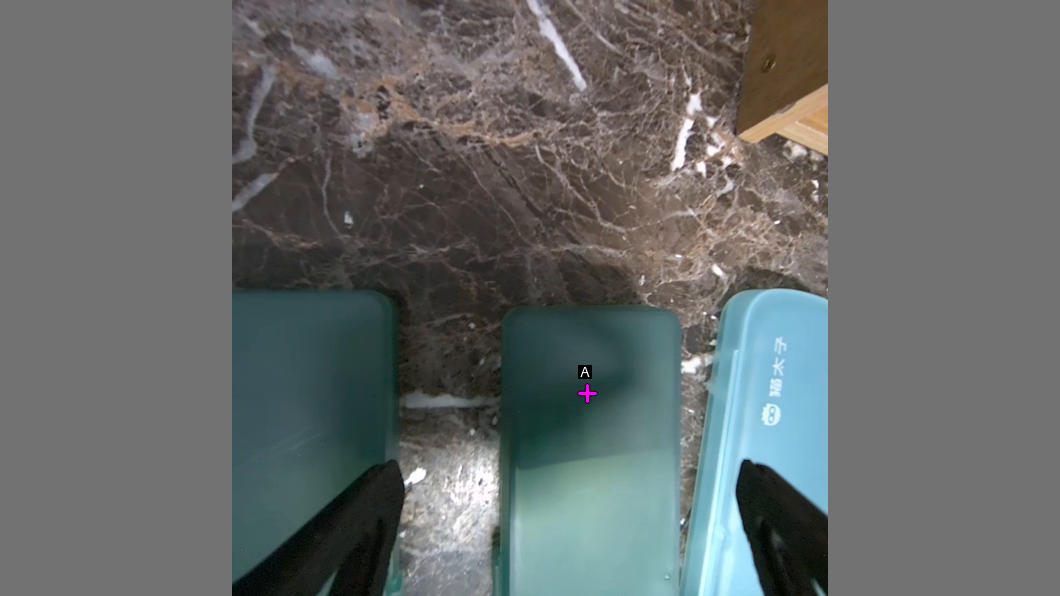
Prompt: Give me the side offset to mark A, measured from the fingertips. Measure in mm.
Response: right: 4

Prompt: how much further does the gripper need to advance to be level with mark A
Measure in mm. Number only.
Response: 30

